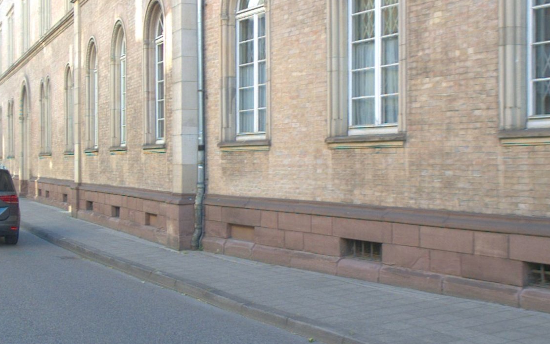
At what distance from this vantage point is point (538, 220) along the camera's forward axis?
8.14 metres

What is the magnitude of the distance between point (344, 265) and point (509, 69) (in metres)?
3.44

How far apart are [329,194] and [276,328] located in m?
3.34

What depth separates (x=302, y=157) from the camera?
1155 cm

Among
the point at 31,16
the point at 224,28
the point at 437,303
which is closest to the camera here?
the point at 437,303

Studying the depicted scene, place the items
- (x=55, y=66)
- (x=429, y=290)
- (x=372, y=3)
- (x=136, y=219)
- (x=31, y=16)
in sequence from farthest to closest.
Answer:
(x=31, y=16), (x=55, y=66), (x=136, y=219), (x=372, y=3), (x=429, y=290)

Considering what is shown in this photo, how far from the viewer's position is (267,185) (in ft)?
40.5

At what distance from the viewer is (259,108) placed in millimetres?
12912

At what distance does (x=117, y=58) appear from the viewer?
1879 centimetres

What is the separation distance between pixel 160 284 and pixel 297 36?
3.96 meters

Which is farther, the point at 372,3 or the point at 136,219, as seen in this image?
the point at 136,219

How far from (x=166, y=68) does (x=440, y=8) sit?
6.88 m

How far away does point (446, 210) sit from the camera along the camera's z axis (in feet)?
30.1

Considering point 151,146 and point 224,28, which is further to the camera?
point 151,146

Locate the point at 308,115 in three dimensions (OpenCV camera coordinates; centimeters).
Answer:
(48, -78, 1141)

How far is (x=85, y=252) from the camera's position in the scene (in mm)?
14918

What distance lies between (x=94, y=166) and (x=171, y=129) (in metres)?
6.75

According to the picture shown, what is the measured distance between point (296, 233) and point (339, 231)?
98 centimetres

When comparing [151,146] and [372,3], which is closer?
[372,3]

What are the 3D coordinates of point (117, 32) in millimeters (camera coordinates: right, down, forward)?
(-3729, -3144, 18541)

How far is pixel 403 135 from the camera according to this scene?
9763 millimetres

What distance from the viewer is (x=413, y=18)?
9.60m

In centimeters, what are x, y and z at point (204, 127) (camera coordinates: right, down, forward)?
(-124, -74, 1382)
